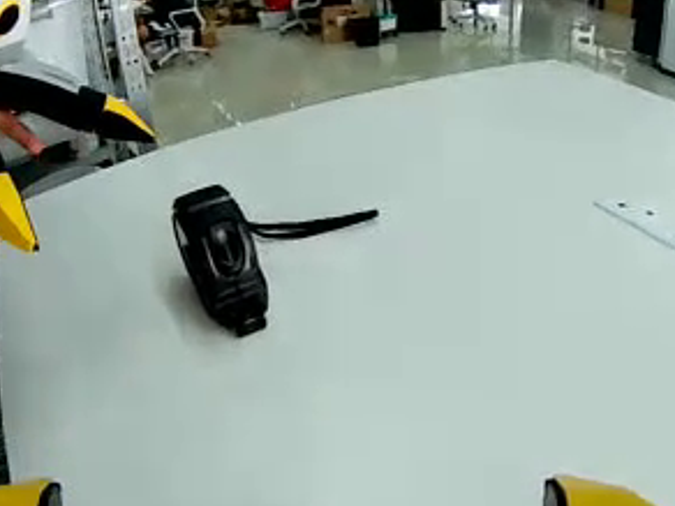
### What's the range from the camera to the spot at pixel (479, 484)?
23.8 cm

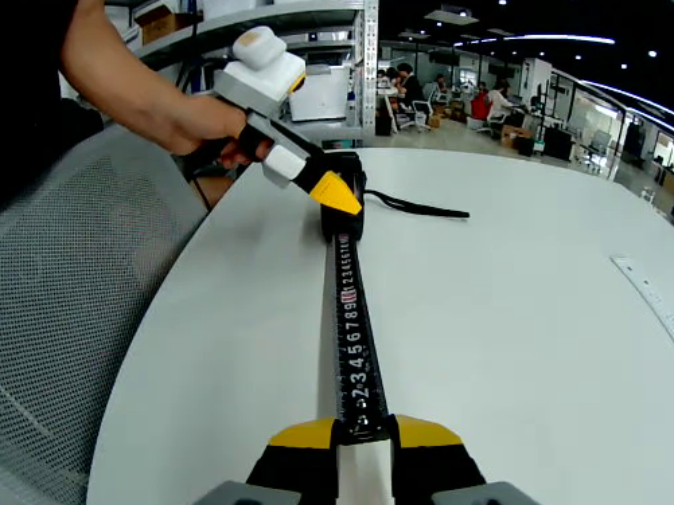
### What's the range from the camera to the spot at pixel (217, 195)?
103.2 cm

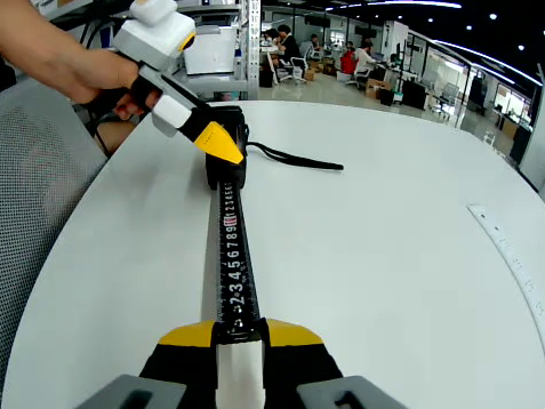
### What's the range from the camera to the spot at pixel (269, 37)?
358.3 cm

